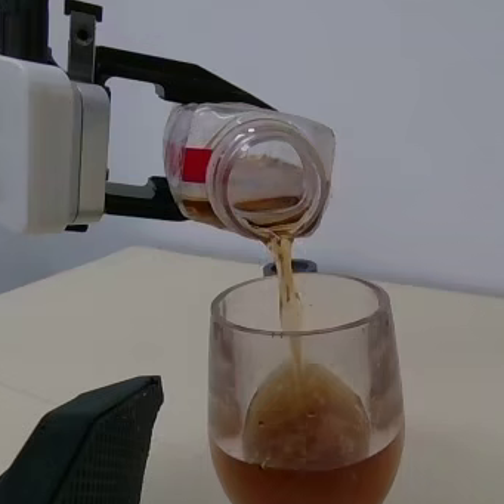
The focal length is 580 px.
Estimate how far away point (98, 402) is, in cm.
8.1
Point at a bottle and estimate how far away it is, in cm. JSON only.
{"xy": [249, 169], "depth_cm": 18.6}
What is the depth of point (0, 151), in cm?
16.5
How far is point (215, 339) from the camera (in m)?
0.189
